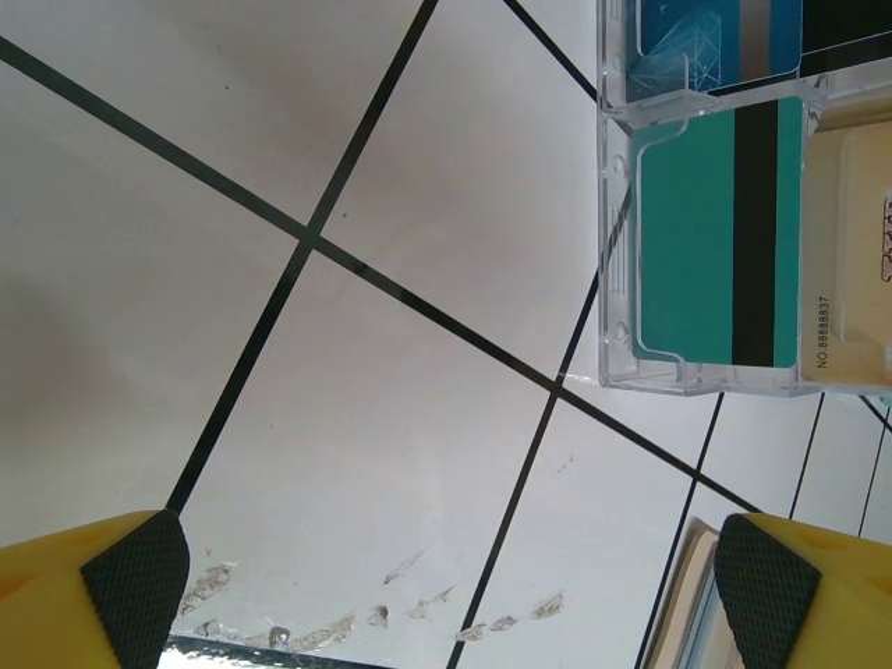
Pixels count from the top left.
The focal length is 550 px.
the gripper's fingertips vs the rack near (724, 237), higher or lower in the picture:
lower
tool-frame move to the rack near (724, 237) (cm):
9.2 right, then 2.1 up, then 11.1 forward
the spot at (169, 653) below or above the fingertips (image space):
below
